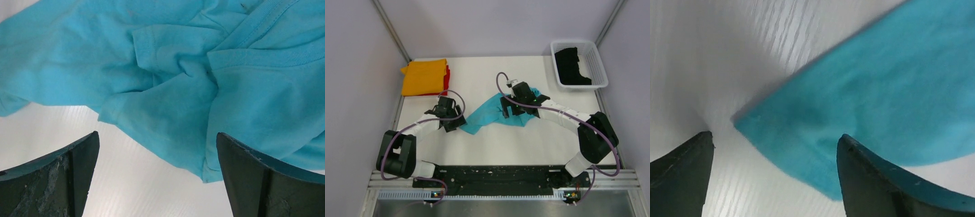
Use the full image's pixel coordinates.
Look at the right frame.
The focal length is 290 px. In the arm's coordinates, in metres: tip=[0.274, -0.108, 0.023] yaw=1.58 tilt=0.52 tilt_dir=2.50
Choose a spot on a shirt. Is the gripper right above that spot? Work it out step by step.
Shirt: at (913, 82)
Where the gripper would land: (764, 130)
Gap right in the picture: about 0.088 m
Gap up in the picture: about 0.019 m
Picture right, in the arm's axes = (cos(yaw), sin(yaw)) = (cos(1.58), sin(1.58)) = (-0.009, 1.000)
Picture up, in the arm's axes = (-sin(yaw), cos(yaw)) = (-1.000, -0.009)
Move = gap right * picture right + gap up * picture up = 0.088 * (-0.009, 1.000) + 0.019 * (-1.000, -0.009) = (-0.020, 0.088) m
Target = tip + move = (0.274, -0.108) + (-0.020, 0.088) = (0.254, -0.020) m
Distance to move = sqrt((-0.020)^2 + 0.088^2) = 0.090 m
Lined up (within 0.02 m)? 0.090 >= 0.02, so no
